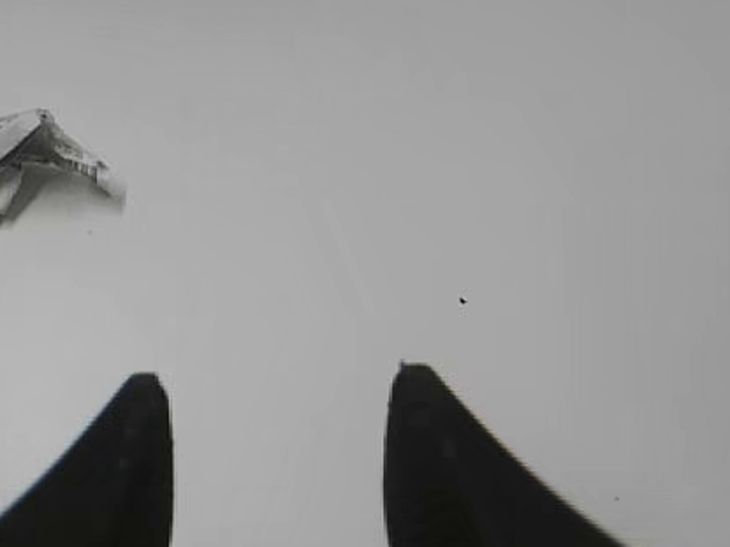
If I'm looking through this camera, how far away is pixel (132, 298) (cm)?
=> 35.3 cm
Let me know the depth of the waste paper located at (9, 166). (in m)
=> 0.356 m
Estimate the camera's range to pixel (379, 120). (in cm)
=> 41.2 cm
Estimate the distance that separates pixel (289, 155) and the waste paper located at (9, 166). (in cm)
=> 12.3 cm
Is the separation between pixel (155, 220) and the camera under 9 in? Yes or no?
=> No
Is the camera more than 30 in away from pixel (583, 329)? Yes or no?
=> No
